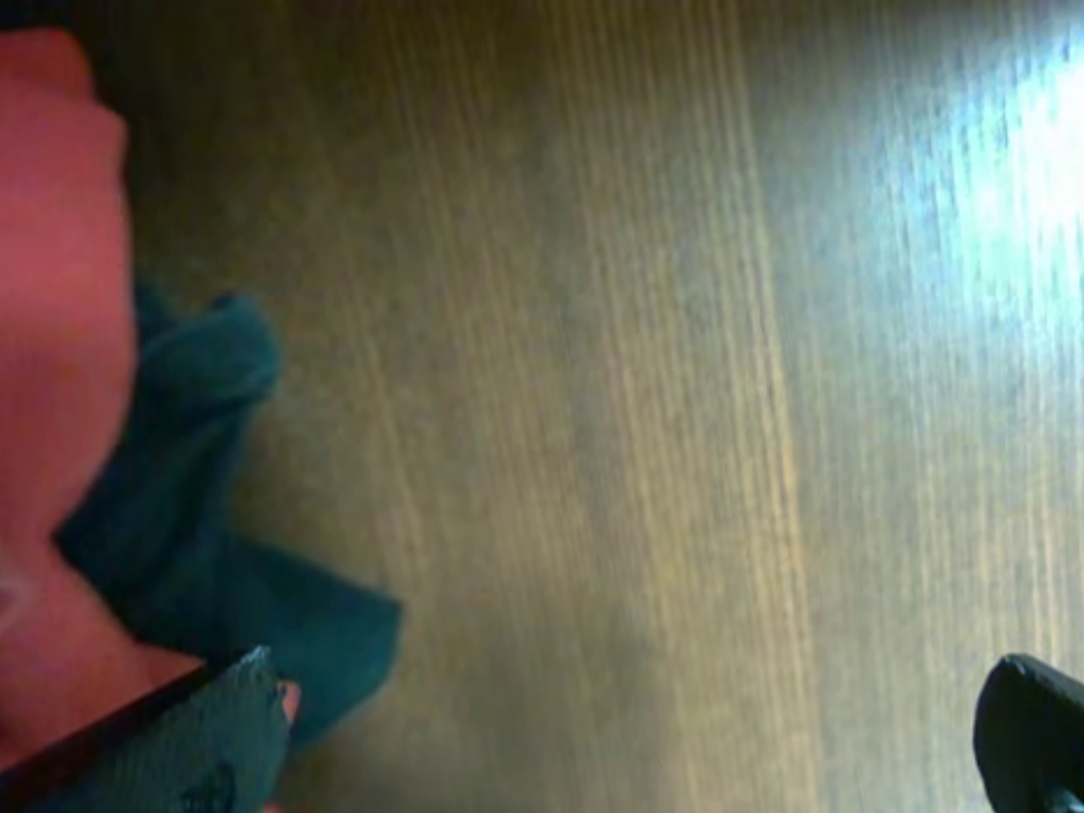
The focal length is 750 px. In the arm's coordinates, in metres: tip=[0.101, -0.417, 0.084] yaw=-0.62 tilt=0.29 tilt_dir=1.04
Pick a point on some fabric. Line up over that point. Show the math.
Fabric: pixel (214, 594)
Where the gripper would land: (639, 509)
Error right in the picture ≈ -0.105 m
Error up in the picture ≈ -0.022 m
Picture right, in the arm's axes = (cos(yaw), sin(yaw)) = (cos(-0.62), sin(-0.62)) = (0.814, -0.581)
Picture up, in the arm's axes = (-sin(yaw), cos(yaw)) = (0.581, 0.814)
Move = error right × picture right + error up × picture up = -0.105 × (0.814, -0.581) + (-0.022) × (0.581, 0.814) = (-0.098, 0.043) m
Target = tip + move = (0.101, -0.417) + (-0.098, 0.043) = (0.003, -0.374) m
Distance to move = √((-0.098)² + 0.043²) = 0.107 m
Lined up before the move (within 0.02 m)? 0.107 ≥ 0.02, so no
